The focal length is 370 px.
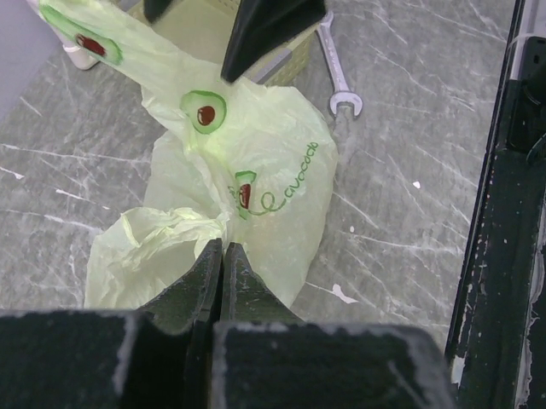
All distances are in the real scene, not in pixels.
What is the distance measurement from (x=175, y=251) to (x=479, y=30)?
617 millimetres

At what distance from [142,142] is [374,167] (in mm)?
335

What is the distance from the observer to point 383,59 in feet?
1.898

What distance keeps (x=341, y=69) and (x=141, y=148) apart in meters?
0.325

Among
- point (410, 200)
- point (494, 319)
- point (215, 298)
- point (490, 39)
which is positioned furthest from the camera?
point (490, 39)

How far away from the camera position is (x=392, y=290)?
44.4cm

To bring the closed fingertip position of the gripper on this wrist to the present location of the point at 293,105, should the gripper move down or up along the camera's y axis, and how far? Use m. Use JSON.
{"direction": "up", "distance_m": 0.118}

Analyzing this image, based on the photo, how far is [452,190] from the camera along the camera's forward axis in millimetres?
491

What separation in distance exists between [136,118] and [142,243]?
16.20 inches

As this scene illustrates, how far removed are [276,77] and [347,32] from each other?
177 mm

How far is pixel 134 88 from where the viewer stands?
57.6cm

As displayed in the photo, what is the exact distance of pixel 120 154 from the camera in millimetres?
527

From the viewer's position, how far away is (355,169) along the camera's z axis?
50.7cm

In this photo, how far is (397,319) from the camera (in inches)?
16.97

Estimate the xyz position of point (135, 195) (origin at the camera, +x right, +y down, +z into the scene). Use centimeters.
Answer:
(-19.3, -1.2, 50.1)

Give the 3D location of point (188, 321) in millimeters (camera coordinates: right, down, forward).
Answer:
(-17, 23, 72)

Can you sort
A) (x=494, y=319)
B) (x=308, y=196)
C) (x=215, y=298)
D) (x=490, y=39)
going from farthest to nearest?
(x=490, y=39)
(x=494, y=319)
(x=308, y=196)
(x=215, y=298)

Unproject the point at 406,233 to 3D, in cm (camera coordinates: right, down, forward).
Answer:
(16.4, 3.6, 47.1)

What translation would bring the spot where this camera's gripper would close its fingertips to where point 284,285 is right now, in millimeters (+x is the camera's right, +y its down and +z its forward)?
(29, 62, 220)

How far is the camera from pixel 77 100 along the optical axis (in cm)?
57.0

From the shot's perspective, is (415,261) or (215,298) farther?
(415,261)

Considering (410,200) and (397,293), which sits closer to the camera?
(397,293)

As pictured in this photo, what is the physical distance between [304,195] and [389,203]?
17.6 cm

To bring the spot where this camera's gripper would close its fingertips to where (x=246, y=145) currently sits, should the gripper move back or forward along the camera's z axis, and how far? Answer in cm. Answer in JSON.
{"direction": "forward", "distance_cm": 20.4}

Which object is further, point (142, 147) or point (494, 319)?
point (142, 147)

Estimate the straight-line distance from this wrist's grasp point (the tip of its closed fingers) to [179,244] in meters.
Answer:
0.060

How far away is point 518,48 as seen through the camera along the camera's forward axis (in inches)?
22.58
